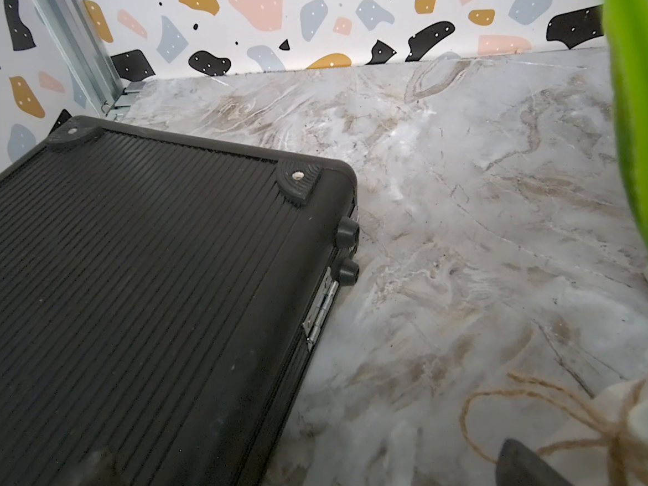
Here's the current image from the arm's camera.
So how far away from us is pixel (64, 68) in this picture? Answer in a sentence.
Pixel (64, 68) lies at roughly 15.2 inches from the camera.

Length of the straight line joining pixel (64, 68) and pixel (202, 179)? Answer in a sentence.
The vector from pixel (64, 68) to pixel (202, 179) has a length of 12.5 inches.

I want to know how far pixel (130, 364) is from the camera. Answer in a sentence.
Looking through the camera, pixel (130, 364) is about 5.2 inches away.

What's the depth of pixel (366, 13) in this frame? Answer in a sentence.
Pixel (366, 13) sits 15.2 inches from the camera.

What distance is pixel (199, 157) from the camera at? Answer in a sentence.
Seen from the camera, pixel (199, 157) lies at a depth of 8.2 inches.

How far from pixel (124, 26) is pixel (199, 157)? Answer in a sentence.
Pixel (199, 157) and pixel (124, 26) sit about 11.6 inches from each other.

